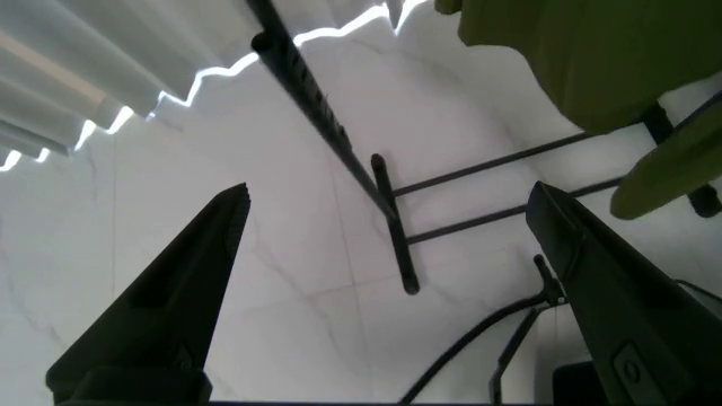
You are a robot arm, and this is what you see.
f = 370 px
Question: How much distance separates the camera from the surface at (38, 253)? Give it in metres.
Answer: 1.329m

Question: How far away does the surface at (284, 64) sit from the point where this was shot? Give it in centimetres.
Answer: 37.6cm

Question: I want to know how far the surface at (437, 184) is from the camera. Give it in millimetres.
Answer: 1036mm

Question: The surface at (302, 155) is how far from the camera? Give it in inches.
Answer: 46.3in

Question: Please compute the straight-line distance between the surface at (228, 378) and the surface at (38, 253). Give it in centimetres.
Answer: 91.9cm

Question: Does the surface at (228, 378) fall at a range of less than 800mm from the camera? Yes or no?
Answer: no

